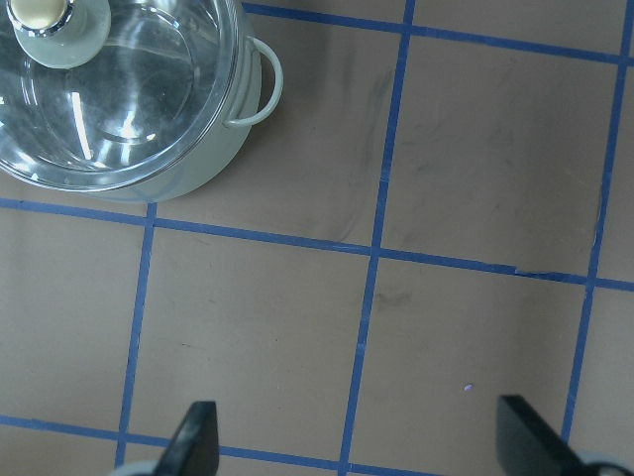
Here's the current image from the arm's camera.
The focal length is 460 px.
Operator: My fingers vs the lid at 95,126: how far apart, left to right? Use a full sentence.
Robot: The left/right displacement of the lid at 95,126 relative to the tool tip is 212 mm to the left.
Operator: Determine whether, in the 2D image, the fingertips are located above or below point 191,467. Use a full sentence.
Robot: In the 2D image, the fingertips are above point 191,467.
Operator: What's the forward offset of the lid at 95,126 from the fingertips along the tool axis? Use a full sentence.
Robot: Counting only the direction the gripper points, the lid at 95,126 is ahead of the jaw tips by 260 mm.
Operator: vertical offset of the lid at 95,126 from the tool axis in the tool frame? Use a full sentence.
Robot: For the arm to point straight at the lid at 95,126, its up/down shift in the gripper frame is 134 mm up.
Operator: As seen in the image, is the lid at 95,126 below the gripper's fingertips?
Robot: No.
